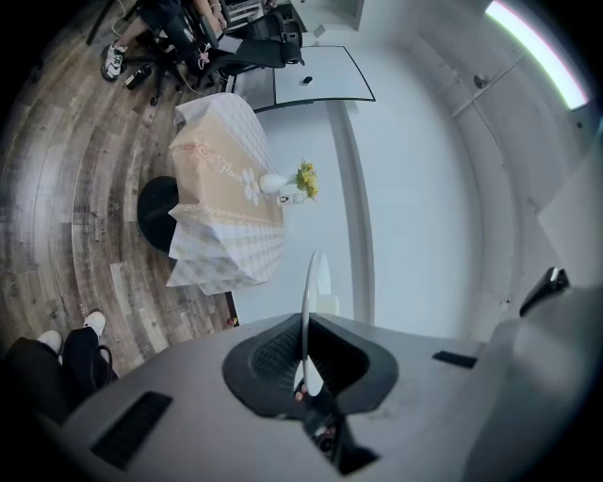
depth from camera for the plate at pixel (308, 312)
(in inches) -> ~4in
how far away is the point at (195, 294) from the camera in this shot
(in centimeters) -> ~100cm
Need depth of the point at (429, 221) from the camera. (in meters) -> ~0.99m
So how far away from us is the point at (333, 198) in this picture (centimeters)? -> ~121cm
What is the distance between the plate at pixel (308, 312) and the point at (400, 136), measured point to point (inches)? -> ~67in
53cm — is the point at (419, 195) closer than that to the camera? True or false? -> False
